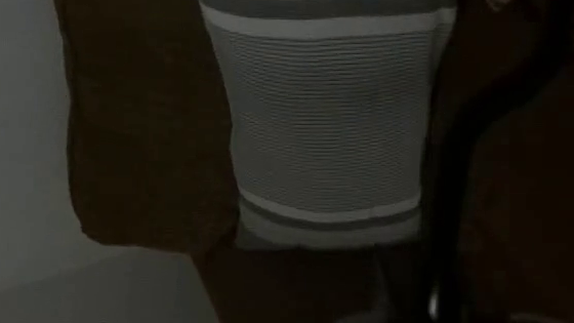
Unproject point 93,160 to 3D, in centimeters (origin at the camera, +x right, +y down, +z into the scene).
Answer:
(-30.9, -0.1, 120.5)

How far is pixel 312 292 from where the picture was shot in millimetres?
1172

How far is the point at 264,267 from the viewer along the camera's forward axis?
1206 millimetres

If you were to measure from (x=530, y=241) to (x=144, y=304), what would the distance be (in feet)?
3.382

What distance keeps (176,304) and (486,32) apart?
3.452ft

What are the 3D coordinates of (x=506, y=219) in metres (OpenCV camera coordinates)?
(0.261, 0.070, 0.890)

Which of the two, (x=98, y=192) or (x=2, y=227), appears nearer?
(x=98, y=192)

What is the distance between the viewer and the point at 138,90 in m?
1.079

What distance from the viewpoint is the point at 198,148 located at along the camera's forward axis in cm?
111.1

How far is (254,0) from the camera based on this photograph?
837 millimetres

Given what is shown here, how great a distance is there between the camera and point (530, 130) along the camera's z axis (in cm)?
81.0

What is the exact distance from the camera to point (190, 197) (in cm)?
118.1

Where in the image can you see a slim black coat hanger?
[507, 91]

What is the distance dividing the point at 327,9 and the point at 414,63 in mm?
136

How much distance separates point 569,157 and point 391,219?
377 millimetres

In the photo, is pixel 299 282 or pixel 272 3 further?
pixel 299 282

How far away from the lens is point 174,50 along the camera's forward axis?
1012 millimetres
